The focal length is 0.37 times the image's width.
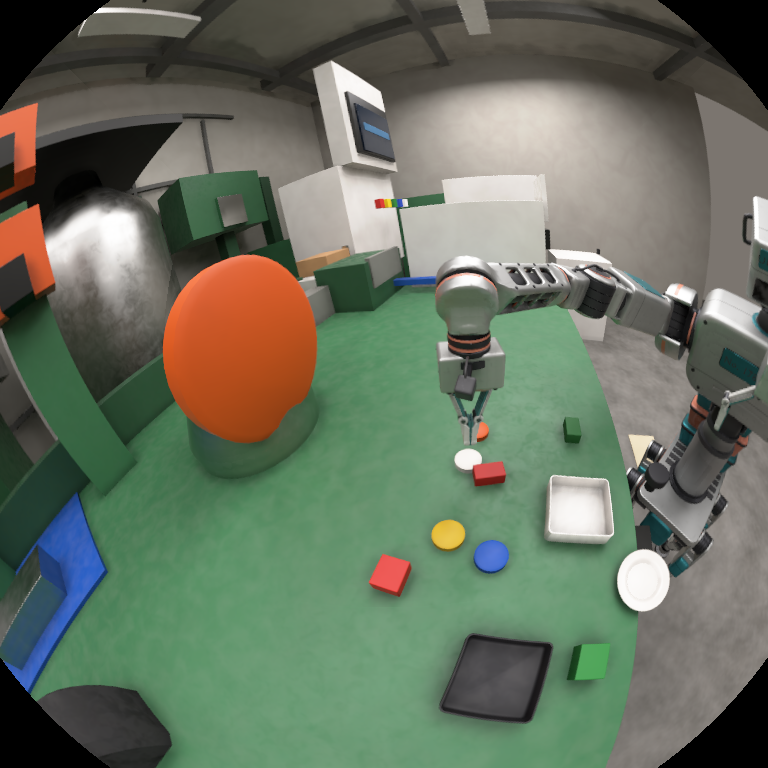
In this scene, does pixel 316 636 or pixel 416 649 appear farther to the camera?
pixel 316 636

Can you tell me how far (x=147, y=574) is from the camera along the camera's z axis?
1.304ft

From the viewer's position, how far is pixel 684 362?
177.1cm

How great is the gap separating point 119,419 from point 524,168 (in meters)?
4.974

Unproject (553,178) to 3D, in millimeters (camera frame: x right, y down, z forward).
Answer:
(2426, -2941, 2799)

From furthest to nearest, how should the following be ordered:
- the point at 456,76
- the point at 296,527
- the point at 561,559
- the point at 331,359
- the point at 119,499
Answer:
the point at 456,76 → the point at 331,359 → the point at 119,499 → the point at 296,527 → the point at 561,559

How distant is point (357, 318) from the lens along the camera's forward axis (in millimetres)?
1512

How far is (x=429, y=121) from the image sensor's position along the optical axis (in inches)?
115.98

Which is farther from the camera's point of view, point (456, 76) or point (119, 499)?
point (456, 76)

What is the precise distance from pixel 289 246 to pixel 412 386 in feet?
7.749

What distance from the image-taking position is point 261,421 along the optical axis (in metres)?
0.620

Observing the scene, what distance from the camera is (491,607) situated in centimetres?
32.4

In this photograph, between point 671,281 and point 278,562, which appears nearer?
point 278,562

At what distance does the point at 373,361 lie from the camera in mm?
1058

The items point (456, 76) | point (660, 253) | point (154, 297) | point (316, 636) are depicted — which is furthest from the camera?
point (660, 253)

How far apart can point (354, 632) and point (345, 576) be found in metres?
0.108

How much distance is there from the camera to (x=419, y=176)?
3.572 m

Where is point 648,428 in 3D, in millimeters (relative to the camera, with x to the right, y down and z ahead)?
(1855, 312, 1362)

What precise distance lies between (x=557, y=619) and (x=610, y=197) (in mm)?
4855

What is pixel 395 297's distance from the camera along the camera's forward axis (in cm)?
173.4

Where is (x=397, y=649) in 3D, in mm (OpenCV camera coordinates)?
(20, 398, 294)

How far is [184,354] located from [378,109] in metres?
3.021

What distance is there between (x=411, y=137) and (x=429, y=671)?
5.153 m
